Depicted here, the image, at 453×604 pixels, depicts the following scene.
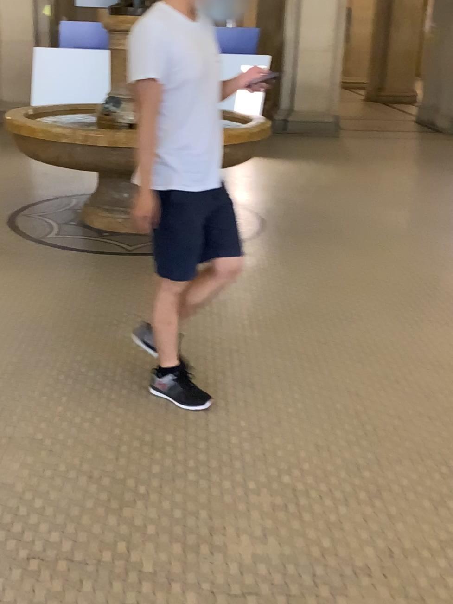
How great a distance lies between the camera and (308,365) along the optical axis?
3.35 metres

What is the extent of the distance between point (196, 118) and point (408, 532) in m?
1.50

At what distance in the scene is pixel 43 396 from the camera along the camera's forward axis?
2966 mm

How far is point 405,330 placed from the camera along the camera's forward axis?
3782 millimetres

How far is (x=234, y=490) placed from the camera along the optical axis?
2.44m

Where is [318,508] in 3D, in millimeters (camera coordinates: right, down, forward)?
(285, 641, 2378)

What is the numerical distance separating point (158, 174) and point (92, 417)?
3.16 ft

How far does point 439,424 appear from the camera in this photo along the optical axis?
2.92 m

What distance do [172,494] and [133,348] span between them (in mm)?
1156

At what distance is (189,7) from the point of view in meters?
2.49

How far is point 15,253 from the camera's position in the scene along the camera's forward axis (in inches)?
182

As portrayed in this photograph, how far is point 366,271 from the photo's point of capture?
4594 mm

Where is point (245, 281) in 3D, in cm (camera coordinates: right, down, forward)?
(11, -12, 431)

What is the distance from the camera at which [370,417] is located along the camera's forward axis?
2.93 metres

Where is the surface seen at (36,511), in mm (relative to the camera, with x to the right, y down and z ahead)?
(-578, 636, 2282)

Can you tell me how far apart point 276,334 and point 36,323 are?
119 cm

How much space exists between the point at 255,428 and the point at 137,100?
1.27 m

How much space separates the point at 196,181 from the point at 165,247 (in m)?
0.26
